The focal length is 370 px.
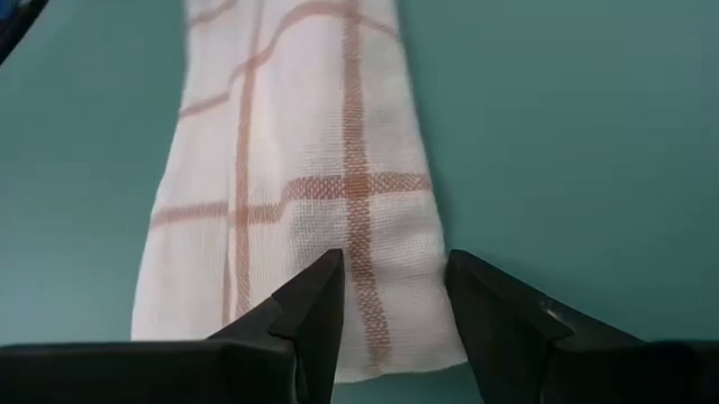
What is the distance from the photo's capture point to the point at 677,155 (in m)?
0.096

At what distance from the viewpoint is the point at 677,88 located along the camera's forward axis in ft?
0.328

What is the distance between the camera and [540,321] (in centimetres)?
6.4

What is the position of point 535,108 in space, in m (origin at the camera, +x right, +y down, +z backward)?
(0.057, -0.032, -0.119)

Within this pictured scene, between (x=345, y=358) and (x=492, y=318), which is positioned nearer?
(x=492, y=318)

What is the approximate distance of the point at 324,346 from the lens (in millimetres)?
77

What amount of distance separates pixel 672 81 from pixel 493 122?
0.160ft

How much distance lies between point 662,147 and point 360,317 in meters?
0.097

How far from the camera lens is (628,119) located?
0.104m

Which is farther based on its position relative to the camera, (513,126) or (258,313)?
(513,126)

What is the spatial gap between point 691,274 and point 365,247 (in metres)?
0.083

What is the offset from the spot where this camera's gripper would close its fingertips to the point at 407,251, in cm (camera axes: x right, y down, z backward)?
(0.4, -0.5, -0.2)

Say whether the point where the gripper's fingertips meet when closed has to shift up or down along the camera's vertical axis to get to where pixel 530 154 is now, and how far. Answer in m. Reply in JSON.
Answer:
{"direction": "up", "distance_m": 0.036}

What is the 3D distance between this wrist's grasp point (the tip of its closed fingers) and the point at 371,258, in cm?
0.8

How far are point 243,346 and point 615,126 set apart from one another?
4.57 inches

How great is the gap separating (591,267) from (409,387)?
6.5 centimetres

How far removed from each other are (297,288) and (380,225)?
0.134 feet

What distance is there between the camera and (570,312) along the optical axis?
0.067 metres

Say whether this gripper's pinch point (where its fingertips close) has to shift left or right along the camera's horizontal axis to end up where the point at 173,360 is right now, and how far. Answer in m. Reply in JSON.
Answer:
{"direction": "left", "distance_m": 0.029}

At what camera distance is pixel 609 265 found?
0.318 feet

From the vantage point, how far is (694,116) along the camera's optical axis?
96mm

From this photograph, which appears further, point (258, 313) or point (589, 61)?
point (589, 61)

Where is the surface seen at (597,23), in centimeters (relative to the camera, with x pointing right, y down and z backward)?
(7.5, -5.9, -11.5)

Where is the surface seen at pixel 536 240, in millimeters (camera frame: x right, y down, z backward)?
(51, 10, -107)

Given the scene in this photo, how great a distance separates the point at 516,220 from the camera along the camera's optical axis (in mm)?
111
